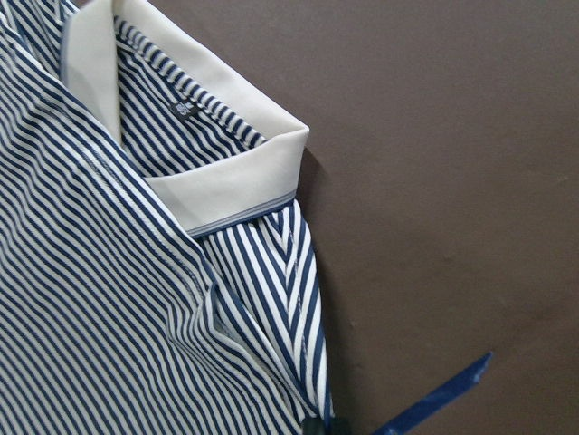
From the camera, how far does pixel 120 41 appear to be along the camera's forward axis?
27.0 cm

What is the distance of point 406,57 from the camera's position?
0.821 feet

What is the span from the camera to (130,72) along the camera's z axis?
269mm

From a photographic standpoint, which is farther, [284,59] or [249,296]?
[284,59]

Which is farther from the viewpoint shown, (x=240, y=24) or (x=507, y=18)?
(x=240, y=24)

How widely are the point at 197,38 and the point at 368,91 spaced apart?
0.116 m

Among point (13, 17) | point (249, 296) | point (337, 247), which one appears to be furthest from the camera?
point (13, 17)

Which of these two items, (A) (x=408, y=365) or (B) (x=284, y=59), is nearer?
(A) (x=408, y=365)

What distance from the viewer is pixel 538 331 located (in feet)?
0.749

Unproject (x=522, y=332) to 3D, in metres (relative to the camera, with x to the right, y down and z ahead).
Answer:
(0.127, 0.064, 0.230)

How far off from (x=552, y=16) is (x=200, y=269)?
24.8 centimetres

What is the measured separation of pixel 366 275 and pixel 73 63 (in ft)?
0.747

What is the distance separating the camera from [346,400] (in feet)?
0.797

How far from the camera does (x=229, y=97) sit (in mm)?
251

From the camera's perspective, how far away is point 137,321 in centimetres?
26.7

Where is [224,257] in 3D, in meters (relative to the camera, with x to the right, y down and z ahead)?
(-0.038, 0.024, 0.239)

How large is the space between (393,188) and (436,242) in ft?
0.130

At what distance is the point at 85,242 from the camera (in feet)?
0.863

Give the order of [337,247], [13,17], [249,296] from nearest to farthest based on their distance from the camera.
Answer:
[249,296] → [337,247] → [13,17]

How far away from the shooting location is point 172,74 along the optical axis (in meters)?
0.262

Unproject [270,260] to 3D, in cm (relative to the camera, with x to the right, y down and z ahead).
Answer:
(-1.1, 2.5, 23.7)

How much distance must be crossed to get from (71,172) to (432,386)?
249mm

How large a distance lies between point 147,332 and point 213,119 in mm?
141
